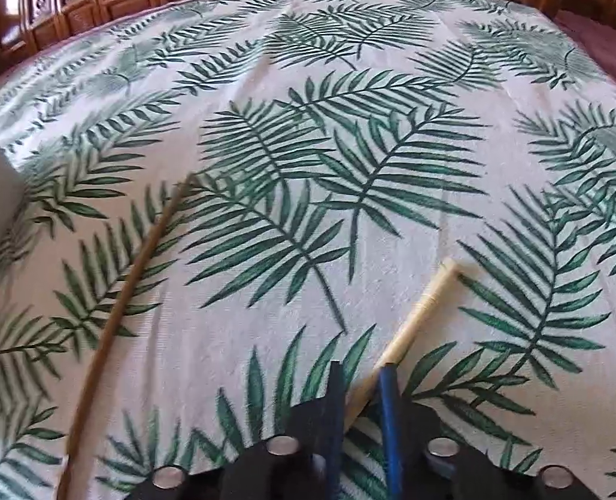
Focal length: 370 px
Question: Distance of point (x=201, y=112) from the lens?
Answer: ~24.8 cm

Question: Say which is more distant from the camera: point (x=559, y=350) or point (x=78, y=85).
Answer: Point (x=78, y=85)

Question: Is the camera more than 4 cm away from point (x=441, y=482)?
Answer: Yes

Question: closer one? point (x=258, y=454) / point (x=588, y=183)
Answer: Point (x=258, y=454)

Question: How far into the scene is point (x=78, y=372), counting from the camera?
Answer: ~14.1 cm

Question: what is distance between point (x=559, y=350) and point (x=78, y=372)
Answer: ~21.3 cm

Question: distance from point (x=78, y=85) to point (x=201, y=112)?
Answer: ~24.9 cm

